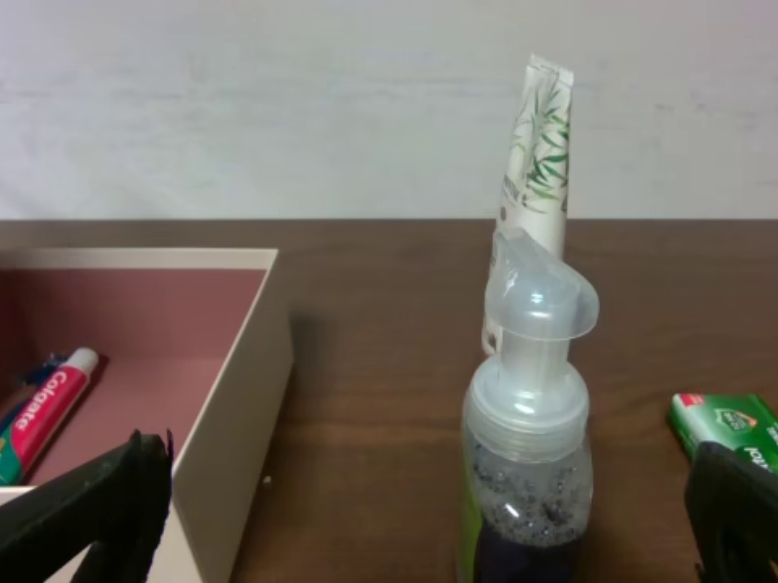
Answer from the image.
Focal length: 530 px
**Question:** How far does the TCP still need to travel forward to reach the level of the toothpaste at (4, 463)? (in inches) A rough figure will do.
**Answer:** 6 in

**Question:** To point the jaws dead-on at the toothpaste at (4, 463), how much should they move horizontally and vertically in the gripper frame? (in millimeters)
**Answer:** left by 231 mm and down by 134 mm

